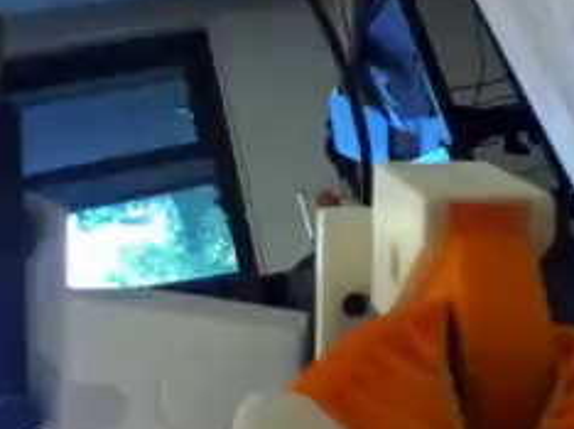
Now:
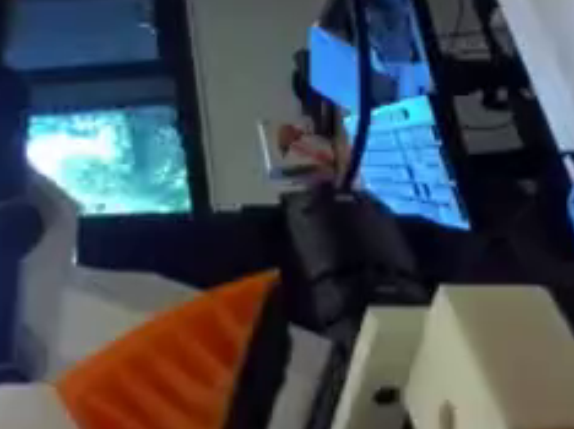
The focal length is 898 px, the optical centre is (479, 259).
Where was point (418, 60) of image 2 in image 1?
[434, 113]
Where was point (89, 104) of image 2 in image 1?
[139, 191]
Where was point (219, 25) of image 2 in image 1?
[253, 103]
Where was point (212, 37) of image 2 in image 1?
[247, 115]
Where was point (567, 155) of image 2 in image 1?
out of view
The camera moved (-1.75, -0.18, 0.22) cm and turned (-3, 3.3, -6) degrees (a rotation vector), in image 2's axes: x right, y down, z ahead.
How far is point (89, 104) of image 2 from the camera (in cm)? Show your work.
Same point in image 1: (139, 191)
Lens distortion: small
With the camera's turn undone = (139, 191) rotated by (3, -3.3, 6) degrees = (88, 102)
Shift in y = 102 - 104 = -2 px, too small to triangulate
Depth by eye ≈ 393.1 cm
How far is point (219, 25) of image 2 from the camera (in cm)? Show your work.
Same point in image 1: (253, 103)
Lens distortion: small
With the camera's turn undone = (253, 103) rotated by (3, -3.3, 6) degrees = (215, 25)
Shift in x = 215 - 219 = -4 px, too small to triangulate
Depth by eye ≈ 407.2 cm
